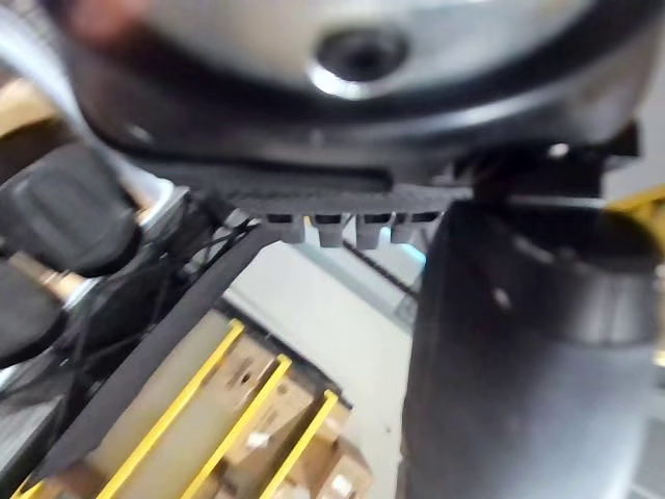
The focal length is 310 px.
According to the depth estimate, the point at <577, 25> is 4 centimeters from the camera.
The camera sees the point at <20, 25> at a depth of 29 centimeters.
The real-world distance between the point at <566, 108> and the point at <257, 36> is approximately 5 centimeters.
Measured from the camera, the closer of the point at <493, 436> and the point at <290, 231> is the point at <493, 436>.
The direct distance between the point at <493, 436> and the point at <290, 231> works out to 8 centimeters.
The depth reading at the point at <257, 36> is 4 centimeters.
